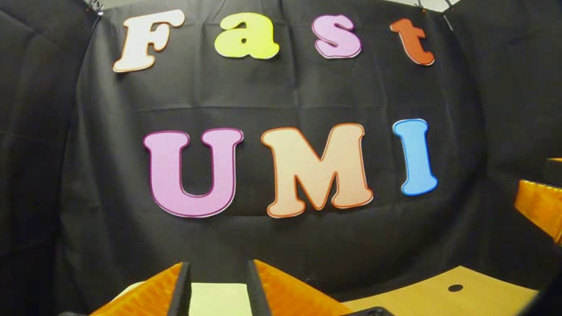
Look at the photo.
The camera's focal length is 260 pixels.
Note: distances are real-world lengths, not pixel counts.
Query: Pixel (309,49) to pixel (79,15), how far?
Result: Measured point to point, pixel (309,49) and pixel (79,15) are 86.9 centimetres apart.
Query: How far into the scene is pixel (52,247), counting from the camera?
Result: Pixel (52,247) appears at a camera distance of 50.0 centimetres.
Query: What's the z-distance of pixel (385,112) from the camera?
Result: Pixel (385,112) has a depth from the camera of 77.1 centimetres.
Query: Has pixel (95,42) got more than 30 centimetres of space between it and the camera? Return a boolean.
Result: True
